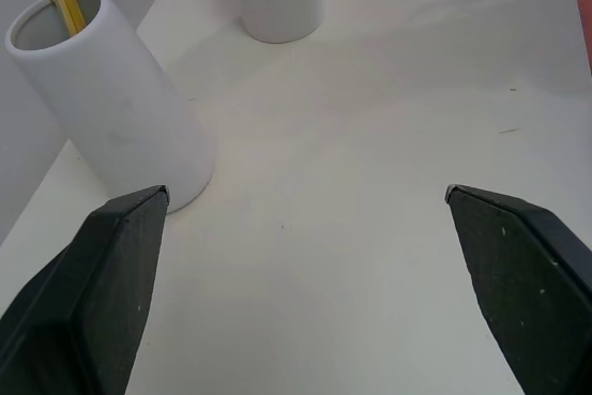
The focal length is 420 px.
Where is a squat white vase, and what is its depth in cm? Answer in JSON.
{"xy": [99, 78], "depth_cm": 21.7}
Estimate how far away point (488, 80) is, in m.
0.304
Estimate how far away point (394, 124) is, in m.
0.301
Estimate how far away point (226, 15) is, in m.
0.413
